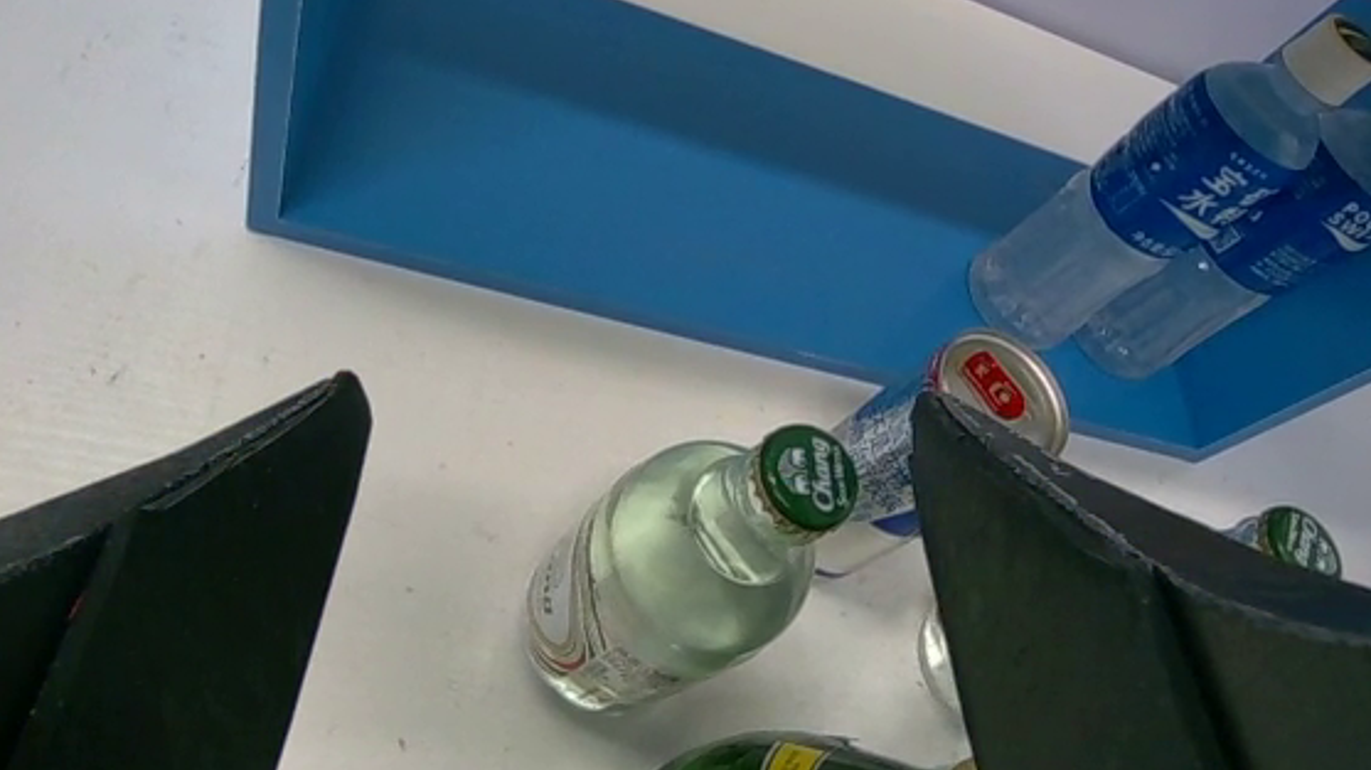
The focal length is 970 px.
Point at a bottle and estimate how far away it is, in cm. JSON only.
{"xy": [1231, 134], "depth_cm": 38.9}
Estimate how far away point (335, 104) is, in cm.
42.2
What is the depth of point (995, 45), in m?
0.674
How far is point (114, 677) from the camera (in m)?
0.085
